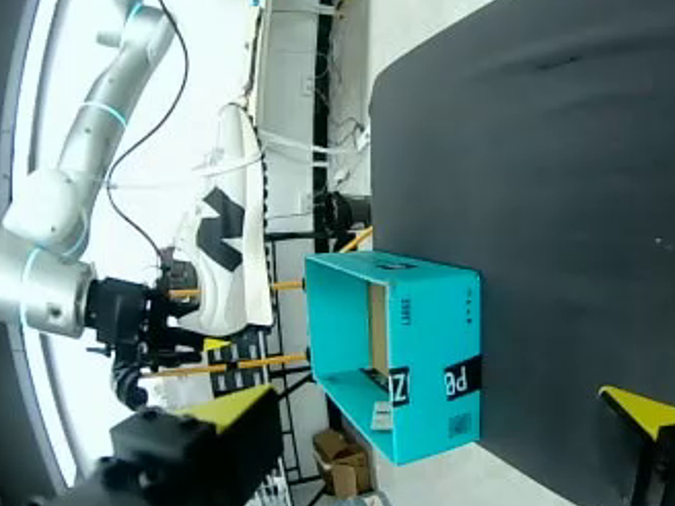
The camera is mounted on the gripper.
[request] Please tell me whether the point at column 330, row 219 or the point at column 122, row 293 is farther from the camera. Tell me briefly.
[reply] The point at column 330, row 219, I'd say.
[request] Could you figure out which of the point at column 254, row 48 and the point at column 291, row 50 is farther away? Answer in a sentence.
[reply] The point at column 291, row 50 sits farther back.
[request] Is the point at column 402, row 9 or the point at column 340, row 465 the nearer one? Answer in a sentence.
[reply] The point at column 402, row 9 sits closer.
[request] Estimate the camera's range to the point at column 287, row 381. In m, please. A rough figure will do. Tell me briefly.
[reply] Around 3.5 meters.
